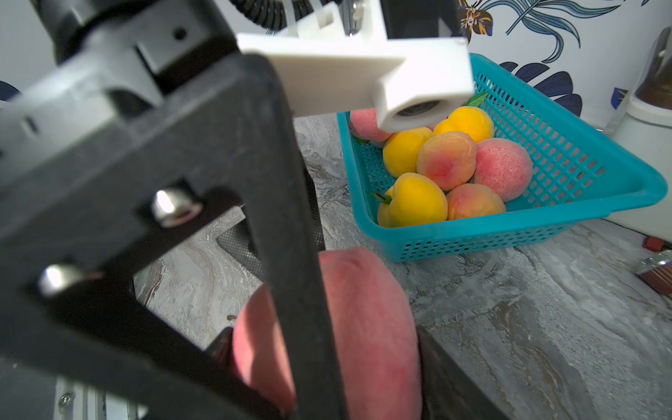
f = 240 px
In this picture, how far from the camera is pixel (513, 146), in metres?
approximately 0.303 m
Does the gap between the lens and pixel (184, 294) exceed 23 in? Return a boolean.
false
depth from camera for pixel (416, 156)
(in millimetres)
approximately 342 mm
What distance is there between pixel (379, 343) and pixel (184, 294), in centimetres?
approximately 33.7 cm
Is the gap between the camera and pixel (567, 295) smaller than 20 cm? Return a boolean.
false
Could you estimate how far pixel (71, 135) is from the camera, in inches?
approximately 1.7 in
